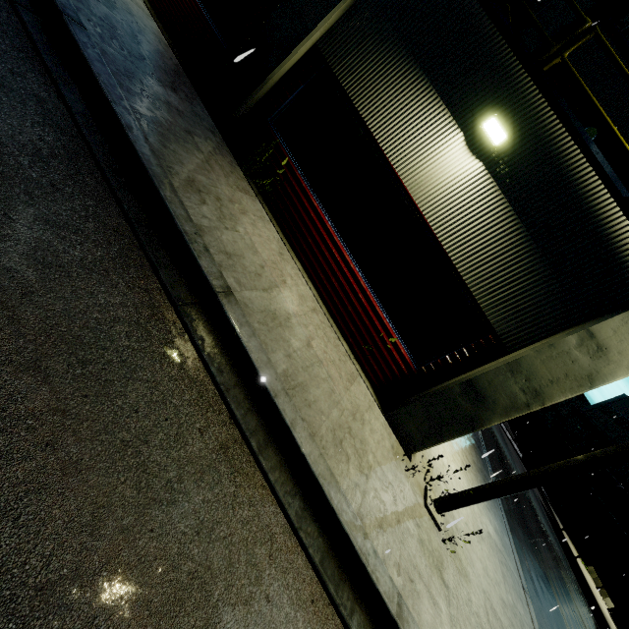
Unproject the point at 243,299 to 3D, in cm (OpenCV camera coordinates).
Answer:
(-92, -20, 405)

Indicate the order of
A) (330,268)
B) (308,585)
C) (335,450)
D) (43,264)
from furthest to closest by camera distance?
(330,268), (335,450), (308,585), (43,264)

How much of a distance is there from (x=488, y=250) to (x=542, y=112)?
7.37 feet

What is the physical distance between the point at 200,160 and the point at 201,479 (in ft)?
15.4

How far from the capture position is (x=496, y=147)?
528 cm

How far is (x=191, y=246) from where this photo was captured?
3.67 metres

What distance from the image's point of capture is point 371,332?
6.49 meters

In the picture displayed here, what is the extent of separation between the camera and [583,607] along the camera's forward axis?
1622 centimetres

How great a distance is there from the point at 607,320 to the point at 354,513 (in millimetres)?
4847

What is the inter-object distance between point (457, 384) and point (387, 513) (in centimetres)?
265

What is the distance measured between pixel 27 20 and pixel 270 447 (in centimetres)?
564

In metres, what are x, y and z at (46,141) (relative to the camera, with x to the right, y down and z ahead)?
(-2.63, -1.70, 3.09)

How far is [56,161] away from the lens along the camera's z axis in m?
3.06

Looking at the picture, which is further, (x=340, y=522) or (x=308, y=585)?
(x=340, y=522)

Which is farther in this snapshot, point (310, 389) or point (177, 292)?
point (310, 389)

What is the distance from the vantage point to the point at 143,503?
86.0 inches

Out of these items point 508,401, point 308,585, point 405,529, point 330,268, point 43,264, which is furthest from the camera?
point 330,268

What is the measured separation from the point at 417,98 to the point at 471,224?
2.47 meters

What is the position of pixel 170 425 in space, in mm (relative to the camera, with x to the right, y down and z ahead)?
(-1210, 929, 2643)

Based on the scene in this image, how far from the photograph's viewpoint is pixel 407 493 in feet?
16.8

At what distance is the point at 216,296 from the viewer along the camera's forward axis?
3605 millimetres

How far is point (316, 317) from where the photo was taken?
5777 millimetres

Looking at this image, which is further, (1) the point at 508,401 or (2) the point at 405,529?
(1) the point at 508,401
